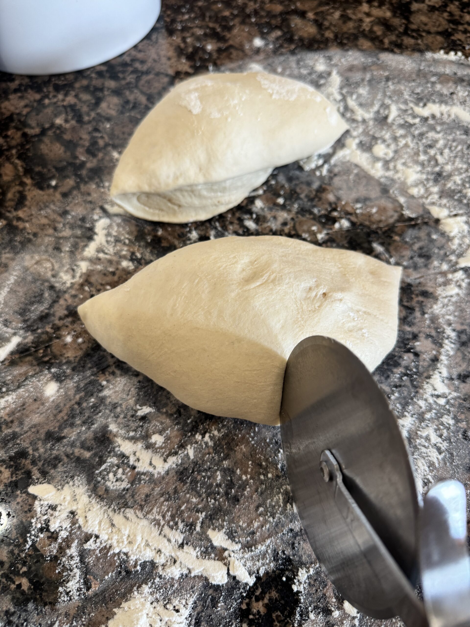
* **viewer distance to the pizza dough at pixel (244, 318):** 11 in
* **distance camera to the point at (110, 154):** 16 in
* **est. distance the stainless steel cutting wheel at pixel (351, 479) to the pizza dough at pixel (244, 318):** 4 in
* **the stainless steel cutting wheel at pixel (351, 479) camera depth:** 9 in
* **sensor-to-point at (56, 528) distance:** 12 in
